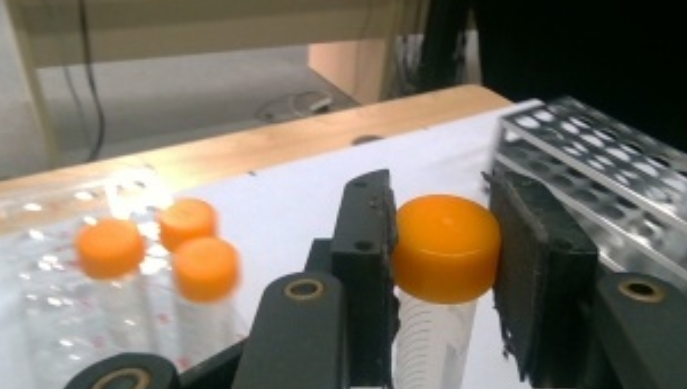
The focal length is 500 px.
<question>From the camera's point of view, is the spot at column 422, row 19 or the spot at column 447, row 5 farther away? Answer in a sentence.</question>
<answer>I think the spot at column 422, row 19.</answer>
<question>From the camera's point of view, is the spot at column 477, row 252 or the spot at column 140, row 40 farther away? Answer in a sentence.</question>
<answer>I think the spot at column 140, row 40.</answer>
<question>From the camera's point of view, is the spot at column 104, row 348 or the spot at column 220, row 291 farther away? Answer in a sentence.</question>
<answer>I think the spot at column 104, row 348.</answer>
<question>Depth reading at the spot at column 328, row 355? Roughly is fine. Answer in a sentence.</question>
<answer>It's 6 centimetres away.</answer>
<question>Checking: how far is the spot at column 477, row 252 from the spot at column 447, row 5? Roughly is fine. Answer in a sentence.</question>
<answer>I'd say 150 centimetres.</answer>
